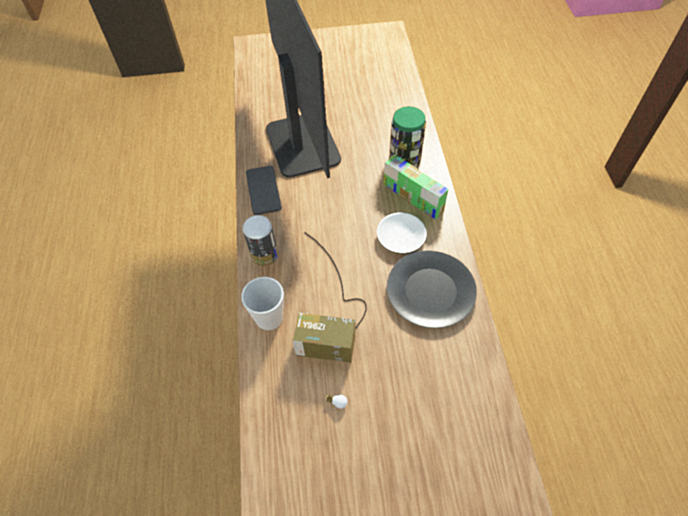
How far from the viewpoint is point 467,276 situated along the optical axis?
4.138 ft

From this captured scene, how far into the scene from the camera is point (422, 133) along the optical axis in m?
1.367

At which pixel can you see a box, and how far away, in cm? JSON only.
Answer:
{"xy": [324, 337], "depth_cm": 111.8}

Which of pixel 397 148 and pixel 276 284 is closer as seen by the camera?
pixel 276 284

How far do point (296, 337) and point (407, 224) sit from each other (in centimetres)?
42.8

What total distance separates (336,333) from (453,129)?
6.402ft

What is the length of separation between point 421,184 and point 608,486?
4.265ft

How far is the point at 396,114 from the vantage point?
136.2 centimetres

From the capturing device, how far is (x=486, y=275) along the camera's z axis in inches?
91.18

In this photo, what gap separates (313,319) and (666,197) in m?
2.124

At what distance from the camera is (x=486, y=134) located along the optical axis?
2773 mm

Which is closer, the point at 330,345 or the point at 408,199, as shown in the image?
the point at 330,345

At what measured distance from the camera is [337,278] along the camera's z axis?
1284mm

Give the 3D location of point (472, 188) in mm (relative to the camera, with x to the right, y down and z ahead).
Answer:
(609, -328, 2580)

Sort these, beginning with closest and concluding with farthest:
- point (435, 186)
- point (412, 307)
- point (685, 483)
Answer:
1. point (412, 307)
2. point (435, 186)
3. point (685, 483)

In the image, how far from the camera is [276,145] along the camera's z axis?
151.3 centimetres

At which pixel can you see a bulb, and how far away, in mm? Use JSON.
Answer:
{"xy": [337, 401], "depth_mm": 1098}

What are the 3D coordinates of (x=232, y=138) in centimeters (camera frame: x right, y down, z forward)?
(-57.2, -61.2, 279.9)

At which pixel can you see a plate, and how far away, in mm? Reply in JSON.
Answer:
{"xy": [432, 289], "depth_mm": 1257}

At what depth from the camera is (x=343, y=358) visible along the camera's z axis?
3.779ft

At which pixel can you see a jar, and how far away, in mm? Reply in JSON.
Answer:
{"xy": [408, 134], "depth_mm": 1350}
